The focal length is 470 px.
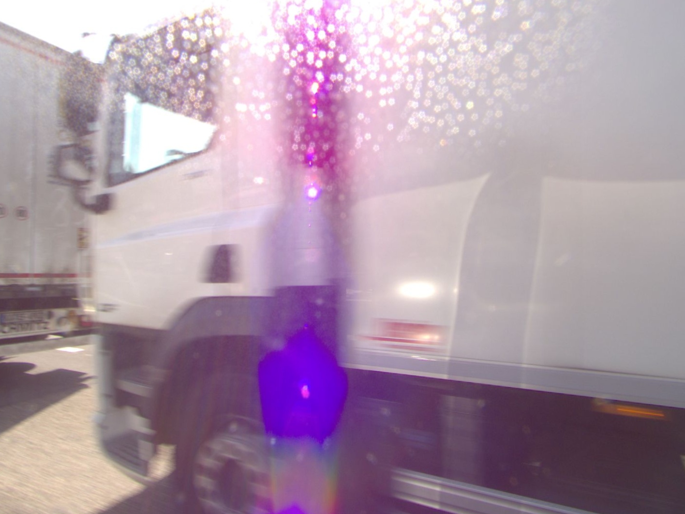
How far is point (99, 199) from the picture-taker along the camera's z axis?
8.77ft

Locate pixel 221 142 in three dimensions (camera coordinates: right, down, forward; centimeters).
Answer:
(-59, -54, 228)

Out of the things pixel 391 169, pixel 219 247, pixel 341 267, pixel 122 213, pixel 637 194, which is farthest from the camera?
pixel 122 213

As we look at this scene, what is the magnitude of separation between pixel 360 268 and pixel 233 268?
593 mm

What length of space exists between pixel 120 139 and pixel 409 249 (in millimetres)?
1974

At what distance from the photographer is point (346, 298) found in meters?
2.35

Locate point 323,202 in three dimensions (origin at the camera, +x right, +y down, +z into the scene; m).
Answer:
(-0.09, -0.24, 2.19)

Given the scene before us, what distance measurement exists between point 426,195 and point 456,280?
30cm

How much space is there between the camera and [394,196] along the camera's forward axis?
1.64m

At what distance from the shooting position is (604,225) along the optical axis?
4.73 feet

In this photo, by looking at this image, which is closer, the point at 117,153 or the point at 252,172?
the point at 252,172

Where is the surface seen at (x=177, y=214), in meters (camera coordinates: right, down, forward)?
(-0.87, -0.21, 2.43)

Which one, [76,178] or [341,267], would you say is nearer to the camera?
[341,267]

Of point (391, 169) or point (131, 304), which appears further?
point (131, 304)

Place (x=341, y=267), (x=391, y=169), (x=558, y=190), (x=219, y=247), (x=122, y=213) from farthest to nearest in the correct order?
(x=122, y=213) → (x=341, y=267) → (x=219, y=247) → (x=558, y=190) → (x=391, y=169)

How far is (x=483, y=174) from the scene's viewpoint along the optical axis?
1502 mm

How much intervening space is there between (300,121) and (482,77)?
89 centimetres

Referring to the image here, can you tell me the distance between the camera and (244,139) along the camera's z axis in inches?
88.0

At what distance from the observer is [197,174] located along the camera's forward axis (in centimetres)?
232

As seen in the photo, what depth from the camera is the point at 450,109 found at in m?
1.54

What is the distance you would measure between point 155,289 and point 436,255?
1.55 m

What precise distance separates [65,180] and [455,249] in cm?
205

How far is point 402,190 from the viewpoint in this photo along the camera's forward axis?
5.23 ft
